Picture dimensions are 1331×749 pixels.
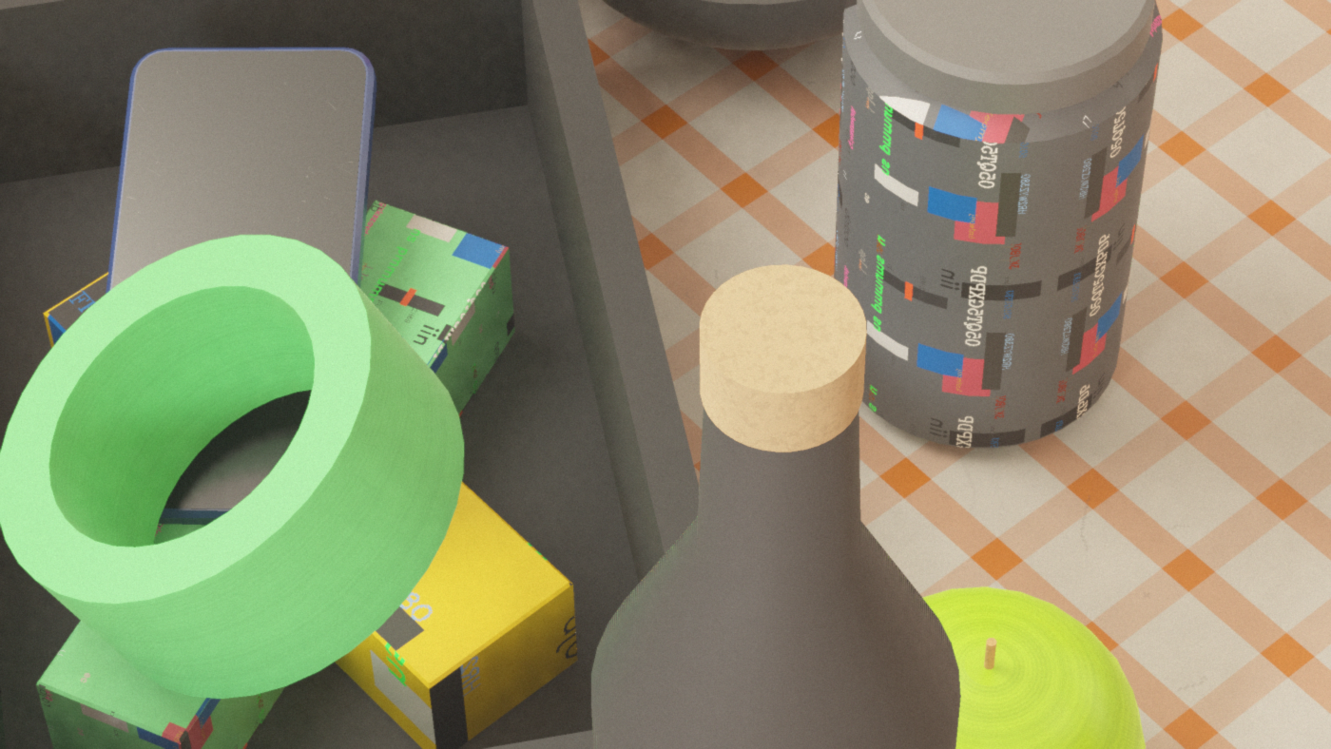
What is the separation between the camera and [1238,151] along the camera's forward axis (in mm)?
1056

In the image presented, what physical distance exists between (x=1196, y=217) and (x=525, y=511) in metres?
0.226

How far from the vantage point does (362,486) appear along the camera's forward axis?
83.2 cm

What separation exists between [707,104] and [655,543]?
22.1cm

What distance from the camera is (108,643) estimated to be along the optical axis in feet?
2.832

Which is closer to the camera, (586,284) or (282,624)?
(282,624)

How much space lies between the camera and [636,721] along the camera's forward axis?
69.4 centimetres

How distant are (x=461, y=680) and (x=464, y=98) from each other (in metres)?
0.230

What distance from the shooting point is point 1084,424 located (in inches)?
39.00

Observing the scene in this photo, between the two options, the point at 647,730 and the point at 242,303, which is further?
the point at 242,303

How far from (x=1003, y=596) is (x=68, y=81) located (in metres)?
0.333

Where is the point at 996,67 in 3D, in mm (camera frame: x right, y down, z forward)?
(83, -77, 869)

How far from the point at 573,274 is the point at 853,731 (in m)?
0.342

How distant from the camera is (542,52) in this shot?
0.990m

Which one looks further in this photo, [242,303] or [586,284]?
[586,284]

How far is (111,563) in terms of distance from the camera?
0.836 meters

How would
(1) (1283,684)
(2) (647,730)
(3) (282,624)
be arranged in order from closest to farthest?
(2) (647,730), (3) (282,624), (1) (1283,684)

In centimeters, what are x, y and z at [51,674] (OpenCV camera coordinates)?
(-15.7, 7.7, 89.1)

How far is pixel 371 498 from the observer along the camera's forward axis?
835 mm

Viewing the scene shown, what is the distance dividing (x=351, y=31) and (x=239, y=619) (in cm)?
25.3

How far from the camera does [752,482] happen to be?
0.637 metres

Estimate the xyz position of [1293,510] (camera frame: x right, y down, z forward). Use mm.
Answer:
(175, 38, 970)

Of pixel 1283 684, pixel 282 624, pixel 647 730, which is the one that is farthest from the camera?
pixel 1283 684
